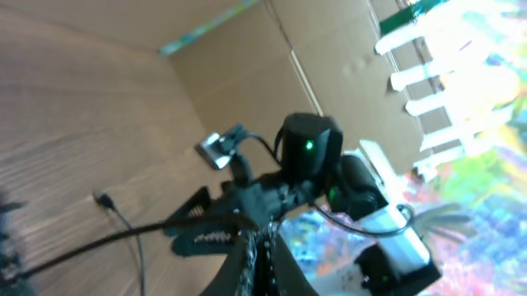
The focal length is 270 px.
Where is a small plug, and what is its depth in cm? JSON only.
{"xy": [103, 200], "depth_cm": 48.8}
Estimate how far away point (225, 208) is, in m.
0.258
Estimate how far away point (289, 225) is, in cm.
113.0
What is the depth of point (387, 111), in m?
0.965
